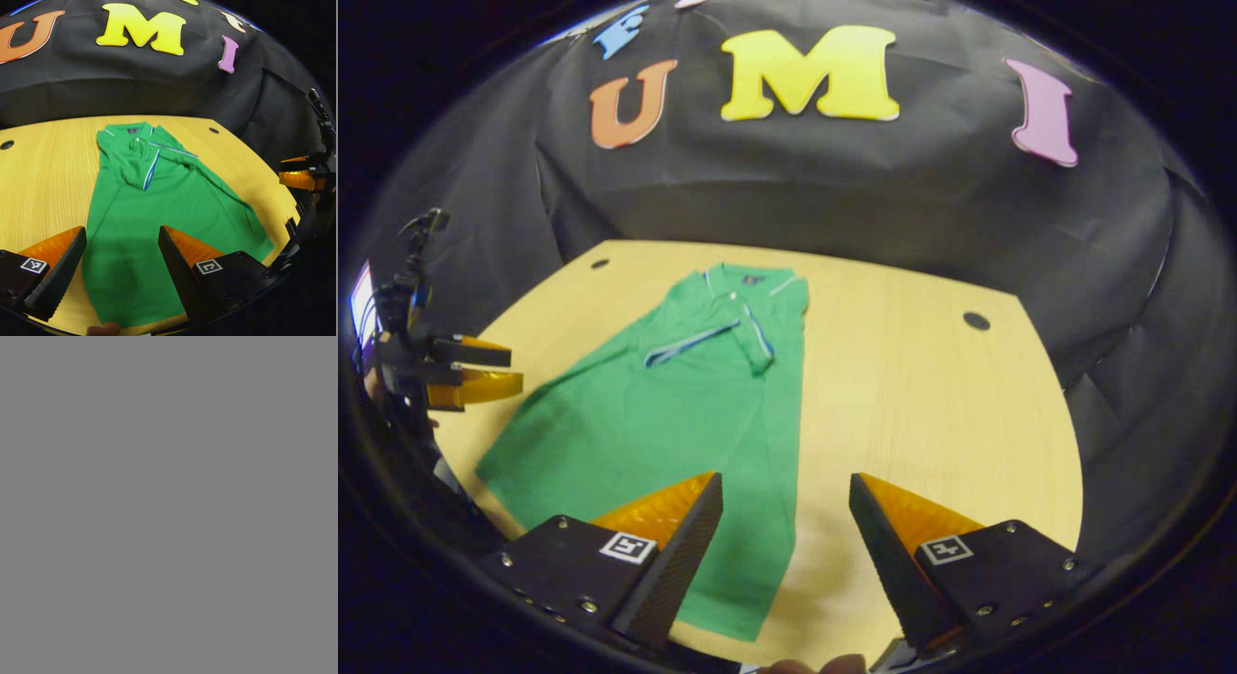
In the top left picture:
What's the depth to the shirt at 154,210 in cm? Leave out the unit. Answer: 25.0
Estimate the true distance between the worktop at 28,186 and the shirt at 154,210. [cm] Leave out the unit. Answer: 25.8
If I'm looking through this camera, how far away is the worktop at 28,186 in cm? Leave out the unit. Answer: 19.7
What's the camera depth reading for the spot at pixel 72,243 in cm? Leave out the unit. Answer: 8.7
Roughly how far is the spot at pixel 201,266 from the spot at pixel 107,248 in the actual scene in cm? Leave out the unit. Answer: 16.1
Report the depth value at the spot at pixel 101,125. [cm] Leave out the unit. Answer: 45.4
